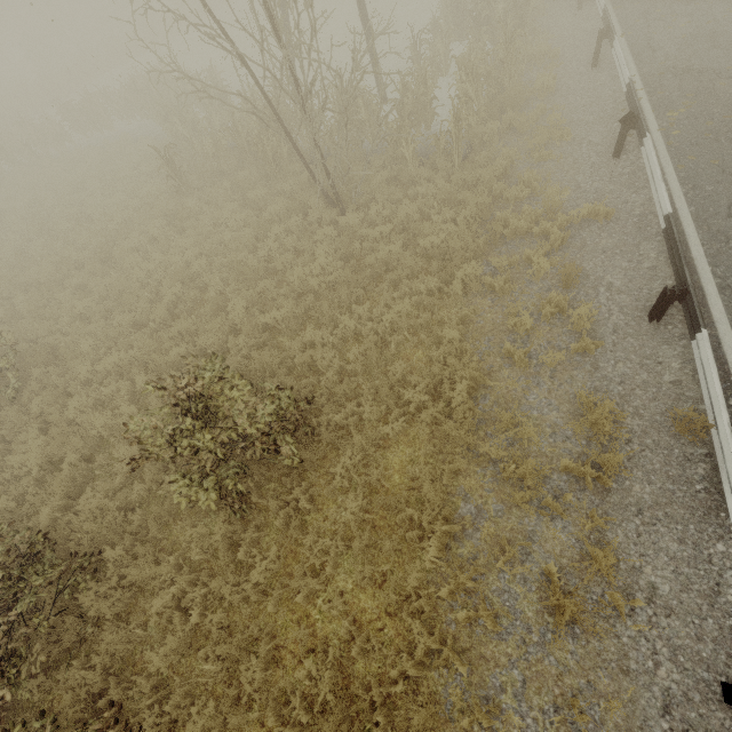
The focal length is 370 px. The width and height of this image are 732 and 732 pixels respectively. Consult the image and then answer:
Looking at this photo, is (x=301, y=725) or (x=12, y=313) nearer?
(x=301, y=725)

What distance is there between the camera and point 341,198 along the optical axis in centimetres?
1084

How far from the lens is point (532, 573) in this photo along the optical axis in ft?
15.6

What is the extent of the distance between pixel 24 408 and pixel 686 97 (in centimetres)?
1770

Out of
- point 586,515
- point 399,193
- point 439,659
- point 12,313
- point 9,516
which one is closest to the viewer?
point 439,659

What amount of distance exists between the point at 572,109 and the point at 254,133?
9724mm

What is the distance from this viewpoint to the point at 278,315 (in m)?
8.04

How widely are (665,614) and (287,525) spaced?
507 cm

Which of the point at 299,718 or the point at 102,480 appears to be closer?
the point at 299,718

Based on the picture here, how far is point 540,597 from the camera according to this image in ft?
15.1

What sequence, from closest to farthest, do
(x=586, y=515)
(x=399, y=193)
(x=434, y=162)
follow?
(x=586, y=515), (x=399, y=193), (x=434, y=162)

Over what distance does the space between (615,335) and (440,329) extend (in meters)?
2.95

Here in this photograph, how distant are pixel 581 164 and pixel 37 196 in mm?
22144

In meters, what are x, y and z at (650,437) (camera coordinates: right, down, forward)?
(4.10, 1.03, 5.27)

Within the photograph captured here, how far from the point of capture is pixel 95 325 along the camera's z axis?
9.88 m

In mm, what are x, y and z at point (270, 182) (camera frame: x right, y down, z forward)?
(-3209, -6168, 12297)

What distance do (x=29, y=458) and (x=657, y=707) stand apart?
35.6 ft

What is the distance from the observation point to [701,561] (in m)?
4.40

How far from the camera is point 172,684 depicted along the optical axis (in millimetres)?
5242

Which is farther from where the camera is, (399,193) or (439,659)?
(399,193)

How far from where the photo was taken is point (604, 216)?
25.4 ft

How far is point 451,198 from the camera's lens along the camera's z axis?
9242 mm

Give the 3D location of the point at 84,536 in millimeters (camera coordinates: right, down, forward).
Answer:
(-4845, 2938, 6289)
